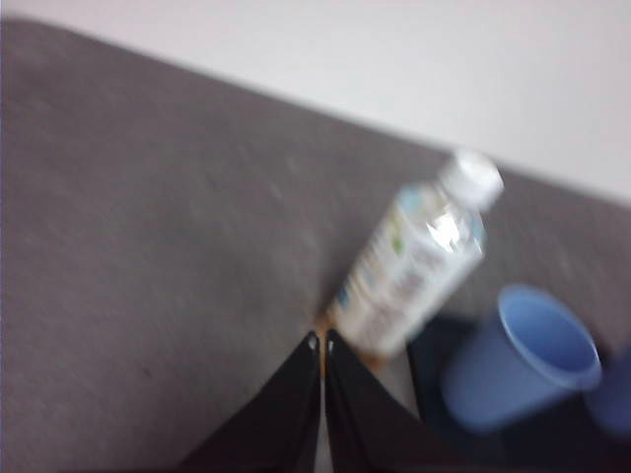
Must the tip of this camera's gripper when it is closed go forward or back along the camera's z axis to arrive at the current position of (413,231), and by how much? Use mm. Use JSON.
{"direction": "forward", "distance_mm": 145}

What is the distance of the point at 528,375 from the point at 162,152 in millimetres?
430

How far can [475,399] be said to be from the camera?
1.171 ft

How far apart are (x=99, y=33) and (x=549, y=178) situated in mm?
800

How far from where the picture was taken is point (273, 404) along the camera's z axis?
8.4 centimetres

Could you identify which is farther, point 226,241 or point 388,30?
point 388,30

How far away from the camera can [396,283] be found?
289mm

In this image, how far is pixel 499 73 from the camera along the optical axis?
0.703 m

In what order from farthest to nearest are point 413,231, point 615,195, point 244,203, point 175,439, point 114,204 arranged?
point 615,195 > point 244,203 > point 114,204 > point 175,439 > point 413,231

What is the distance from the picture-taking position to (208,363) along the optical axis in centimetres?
34.8

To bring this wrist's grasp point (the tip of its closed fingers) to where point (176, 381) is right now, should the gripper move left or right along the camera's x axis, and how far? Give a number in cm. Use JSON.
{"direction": "left", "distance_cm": 10.8}

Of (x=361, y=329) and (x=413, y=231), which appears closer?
(x=413, y=231)

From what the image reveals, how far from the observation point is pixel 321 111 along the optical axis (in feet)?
2.417

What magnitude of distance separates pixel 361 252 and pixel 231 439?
0.437m

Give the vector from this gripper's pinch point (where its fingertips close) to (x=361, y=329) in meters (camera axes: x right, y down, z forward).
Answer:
(0.027, 0.037, 0.201)

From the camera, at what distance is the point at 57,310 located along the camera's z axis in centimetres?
33.7

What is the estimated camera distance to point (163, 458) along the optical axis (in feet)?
0.950

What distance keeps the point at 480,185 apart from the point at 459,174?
0.013m

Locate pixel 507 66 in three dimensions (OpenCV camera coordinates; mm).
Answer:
(285, -264, 696)

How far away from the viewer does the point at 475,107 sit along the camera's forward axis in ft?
2.434

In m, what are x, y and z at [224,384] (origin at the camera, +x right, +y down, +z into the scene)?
(-0.075, 0.112, 0.339)

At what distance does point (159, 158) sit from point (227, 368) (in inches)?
10.59

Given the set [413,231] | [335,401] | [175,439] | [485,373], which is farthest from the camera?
[485,373]

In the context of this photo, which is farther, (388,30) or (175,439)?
(388,30)

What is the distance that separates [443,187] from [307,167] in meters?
0.349

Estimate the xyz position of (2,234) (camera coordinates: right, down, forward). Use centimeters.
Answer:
(-26.2, -0.3, 36.7)

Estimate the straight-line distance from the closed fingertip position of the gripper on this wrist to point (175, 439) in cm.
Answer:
22.9
